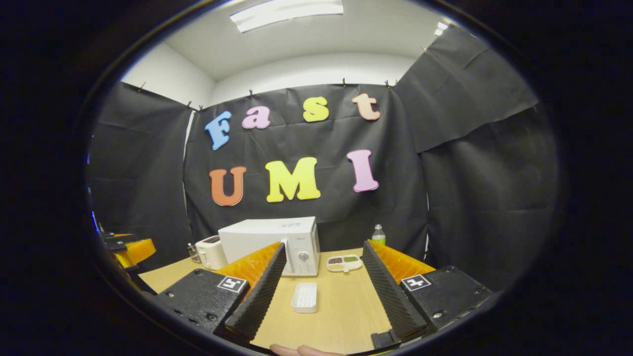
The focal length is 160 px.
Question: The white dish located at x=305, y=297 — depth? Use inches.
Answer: 15.1 inches

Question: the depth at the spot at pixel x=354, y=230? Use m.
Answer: 0.979 meters

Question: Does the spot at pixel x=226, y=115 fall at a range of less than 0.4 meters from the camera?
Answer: no

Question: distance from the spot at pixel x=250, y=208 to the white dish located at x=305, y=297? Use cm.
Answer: 77.7 centimeters

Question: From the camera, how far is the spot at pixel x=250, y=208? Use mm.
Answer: 1001 millimeters

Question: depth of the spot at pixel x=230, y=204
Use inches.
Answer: 39.2 inches

